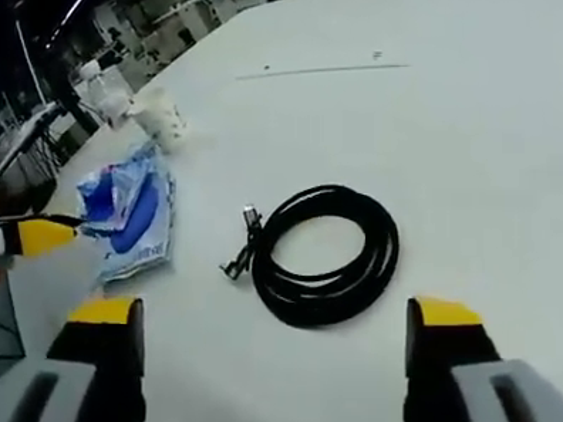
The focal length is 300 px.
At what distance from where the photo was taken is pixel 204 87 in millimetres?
545

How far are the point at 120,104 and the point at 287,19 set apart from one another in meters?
0.52

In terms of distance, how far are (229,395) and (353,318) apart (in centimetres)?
9.6

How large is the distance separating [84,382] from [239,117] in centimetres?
38.8

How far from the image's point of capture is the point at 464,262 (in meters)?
0.17

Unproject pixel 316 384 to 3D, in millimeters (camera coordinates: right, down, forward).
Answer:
(22, 106, 160)

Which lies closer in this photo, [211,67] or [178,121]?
[178,121]

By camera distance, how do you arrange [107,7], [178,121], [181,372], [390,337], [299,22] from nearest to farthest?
[390,337], [181,372], [178,121], [299,22], [107,7]

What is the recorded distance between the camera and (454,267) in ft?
0.55

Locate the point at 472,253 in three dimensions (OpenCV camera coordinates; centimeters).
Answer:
(12.6, 3.2, 16.8)

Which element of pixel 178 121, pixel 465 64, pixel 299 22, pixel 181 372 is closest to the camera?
pixel 181 372

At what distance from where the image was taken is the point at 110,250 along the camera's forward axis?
0.31 meters

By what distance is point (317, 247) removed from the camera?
0.22m

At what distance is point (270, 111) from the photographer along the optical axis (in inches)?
14.87

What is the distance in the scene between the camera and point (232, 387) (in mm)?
175

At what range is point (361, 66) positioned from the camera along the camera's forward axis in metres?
0.37

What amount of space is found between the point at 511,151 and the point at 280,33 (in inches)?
22.65

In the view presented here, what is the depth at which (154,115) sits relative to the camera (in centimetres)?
36.3

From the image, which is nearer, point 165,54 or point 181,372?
point 181,372

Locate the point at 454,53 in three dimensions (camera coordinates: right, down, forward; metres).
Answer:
(0.232, -0.197, 0.305)

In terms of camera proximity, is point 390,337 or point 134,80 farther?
point 134,80

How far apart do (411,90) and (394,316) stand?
0.25 meters

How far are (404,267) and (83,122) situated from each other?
0.95 m
